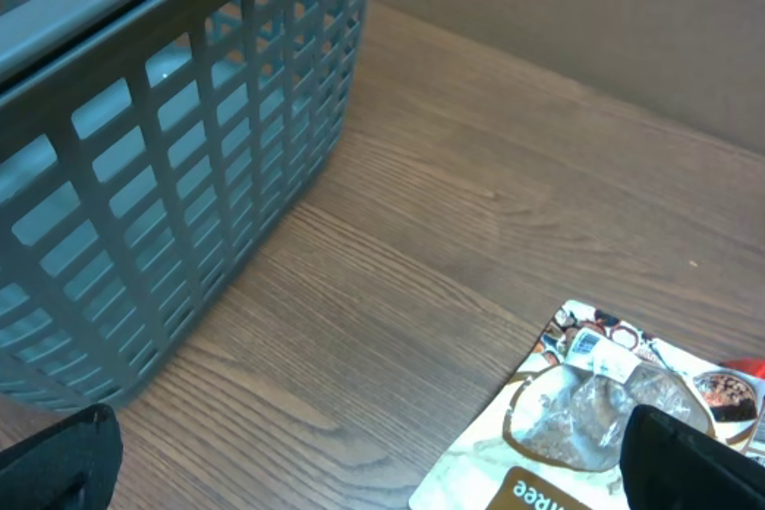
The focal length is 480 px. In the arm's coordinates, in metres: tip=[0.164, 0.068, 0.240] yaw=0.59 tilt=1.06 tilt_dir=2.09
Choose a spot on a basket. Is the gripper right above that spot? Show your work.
Basket: pixel (106, 167)
Spot straight below the gripper: below the picture
Offset right in the picture ~ -0.095 m
Offset up in the picture ~ 0.111 m
Picture right, in the arm's axes = (cos(yaw), sin(yaw)) = (cos(0.59), sin(0.59)) = (0.831, 0.556)
Picture up, in the arm's axes = (-sin(yaw), cos(yaw)) = (-0.556, 0.831)
Move = offset right * picture right + offset up * picture up = -0.095 * (0.831, 0.556) + 0.111 * (-0.556, 0.831) = (-0.141, 0.039) m
Goal = tip + move = (0.164, 0.068) + (-0.141, 0.039) = (0.023, 0.107) m
Distance to move = sqrt((-0.141)**2 + 0.039**2) = 0.146 m
Lined up (within 0.02 m)? 0.146 >= 0.02, so no
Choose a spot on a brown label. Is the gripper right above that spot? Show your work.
Brown label: pixel (529, 503)
Spot straight below the gripper: below the picture
Offset right in the picture ~ 0.132 m
Offset up in the picture ~ 0.020 m
Picture right, in the arm's axes = (cos(yaw), sin(yaw)) = (cos(0.59), sin(0.59)) = (0.831, 0.556)
Picture up, in the arm's axes = (-sin(yaw), cos(yaw)) = (-0.556, 0.831)
Move = offset right * picture right + offset up * picture up = 0.132 * (0.831, 0.556) + 0.020 * (-0.556, 0.831) = (0.099, 0.090) m
Goal = tip + move = (0.164, 0.068) + (0.099, 0.090) = (0.263, 0.158) m
Distance to move = sqrt(0.099**2 + 0.090**2) = 0.134 m
Lined up (within 0.02 m)? 0.134 >= 0.02, so no
